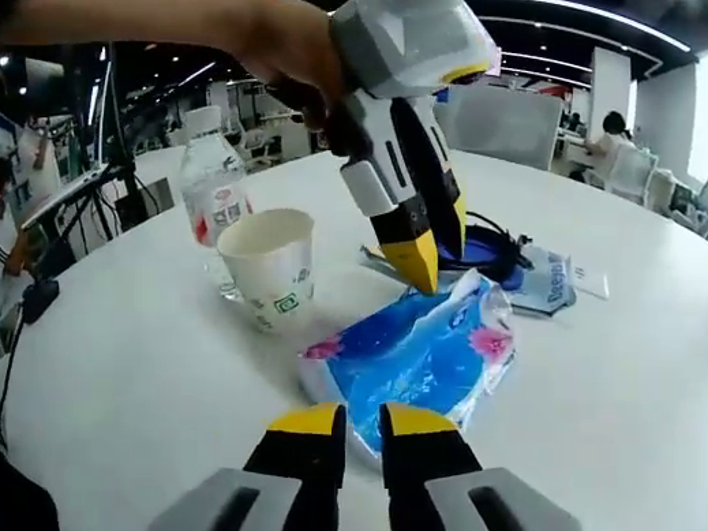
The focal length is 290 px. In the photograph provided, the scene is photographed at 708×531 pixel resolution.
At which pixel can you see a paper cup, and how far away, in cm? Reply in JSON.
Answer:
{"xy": [270, 264], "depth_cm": 19.1}

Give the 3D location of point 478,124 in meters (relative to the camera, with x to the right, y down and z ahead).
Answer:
(0.444, -0.510, 0.884)

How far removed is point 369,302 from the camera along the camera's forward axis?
26.5 cm

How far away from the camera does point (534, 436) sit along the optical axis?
0.139 metres

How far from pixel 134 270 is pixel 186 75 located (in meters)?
5.862

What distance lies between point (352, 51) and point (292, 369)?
0.212m

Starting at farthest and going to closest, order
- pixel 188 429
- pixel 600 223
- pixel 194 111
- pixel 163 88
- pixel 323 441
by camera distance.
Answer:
pixel 163 88 → pixel 600 223 → pixel 194 111 → pixel 188 429 → pixel 323 441

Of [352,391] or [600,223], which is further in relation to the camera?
[600,223]

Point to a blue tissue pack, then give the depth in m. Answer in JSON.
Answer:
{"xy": [420, 352], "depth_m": 0.169}

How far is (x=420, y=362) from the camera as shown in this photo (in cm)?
16.8

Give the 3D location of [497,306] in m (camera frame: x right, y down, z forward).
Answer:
(0.109, 0.030, 0.199)

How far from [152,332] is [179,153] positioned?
2114mm

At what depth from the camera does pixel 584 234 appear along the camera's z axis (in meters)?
0.376

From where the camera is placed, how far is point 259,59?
14.4cm

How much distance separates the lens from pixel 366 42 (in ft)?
0.375

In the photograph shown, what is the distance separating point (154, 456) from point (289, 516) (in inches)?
6.71

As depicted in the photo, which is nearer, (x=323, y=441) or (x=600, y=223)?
(x=323, y=441)

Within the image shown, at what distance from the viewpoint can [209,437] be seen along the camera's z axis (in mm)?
153

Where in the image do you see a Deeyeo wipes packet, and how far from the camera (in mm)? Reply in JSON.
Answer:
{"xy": [543, 281], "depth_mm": 254}

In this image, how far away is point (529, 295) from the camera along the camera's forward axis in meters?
0.245

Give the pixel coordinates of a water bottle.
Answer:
(209, 195)
